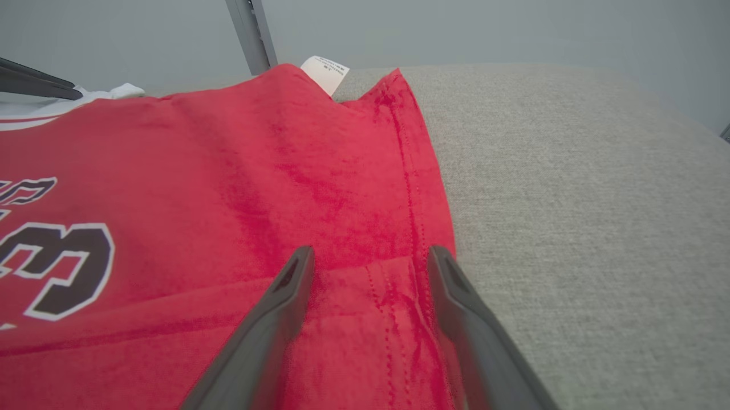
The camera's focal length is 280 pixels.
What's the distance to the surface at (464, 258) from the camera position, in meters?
The surface at (464, 258) sits about 0.111 m away.
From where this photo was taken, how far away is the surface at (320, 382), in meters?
Somewhere near 0.081 m.
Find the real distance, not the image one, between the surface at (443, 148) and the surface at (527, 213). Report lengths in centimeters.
Around 6.0 cm.
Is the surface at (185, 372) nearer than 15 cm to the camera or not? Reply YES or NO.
YES
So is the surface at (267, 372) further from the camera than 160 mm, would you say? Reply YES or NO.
NO
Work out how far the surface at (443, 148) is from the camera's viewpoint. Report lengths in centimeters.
16.2 cm, roughly.
